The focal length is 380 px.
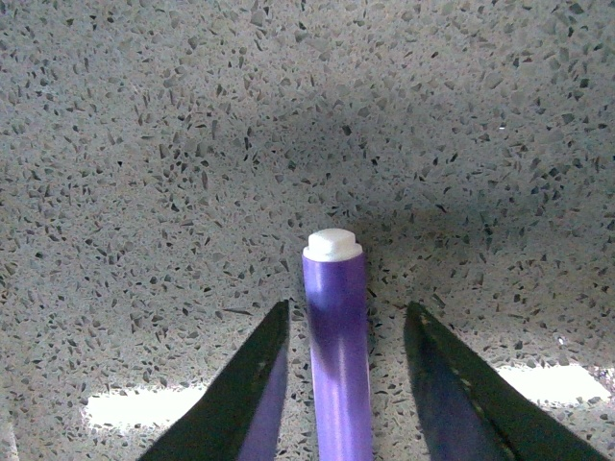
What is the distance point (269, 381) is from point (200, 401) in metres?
0.013

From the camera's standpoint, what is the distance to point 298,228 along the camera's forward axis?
0.333ft

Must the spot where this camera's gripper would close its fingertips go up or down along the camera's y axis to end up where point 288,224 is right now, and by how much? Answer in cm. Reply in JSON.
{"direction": "up", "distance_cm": 2.5}

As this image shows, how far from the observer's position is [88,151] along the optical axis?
105mm

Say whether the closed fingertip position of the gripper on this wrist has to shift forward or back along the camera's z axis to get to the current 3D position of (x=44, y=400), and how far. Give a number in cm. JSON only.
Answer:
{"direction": "forward", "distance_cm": 1.9}

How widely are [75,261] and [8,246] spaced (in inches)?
0.86

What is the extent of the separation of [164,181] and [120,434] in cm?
8.1

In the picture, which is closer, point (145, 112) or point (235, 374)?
point (235, 374)

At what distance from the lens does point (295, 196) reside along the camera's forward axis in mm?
100

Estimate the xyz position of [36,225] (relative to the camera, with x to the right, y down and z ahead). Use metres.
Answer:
(-0.079, -0.003, 0.111)

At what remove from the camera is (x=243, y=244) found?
0.342 feet

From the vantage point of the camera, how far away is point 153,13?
0.096 metres

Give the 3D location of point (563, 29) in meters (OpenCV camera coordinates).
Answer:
(0.058, -0.047, 0.087)

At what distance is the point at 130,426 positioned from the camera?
0.119 meters

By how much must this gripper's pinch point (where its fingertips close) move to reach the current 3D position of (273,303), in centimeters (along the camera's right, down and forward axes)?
(-1.8, -0.3, 0.4)

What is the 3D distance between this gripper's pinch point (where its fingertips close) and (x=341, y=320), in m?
0.007

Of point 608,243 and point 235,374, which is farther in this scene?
point 608,243

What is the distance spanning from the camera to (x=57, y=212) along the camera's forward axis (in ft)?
0.358

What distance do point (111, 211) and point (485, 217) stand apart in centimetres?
10.0

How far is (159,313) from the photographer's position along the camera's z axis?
0.111m

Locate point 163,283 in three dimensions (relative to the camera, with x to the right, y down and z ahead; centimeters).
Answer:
(-4.1, 1.4, 10.9)

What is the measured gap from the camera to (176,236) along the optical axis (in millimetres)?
106

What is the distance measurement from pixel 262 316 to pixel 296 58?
2.68 inches
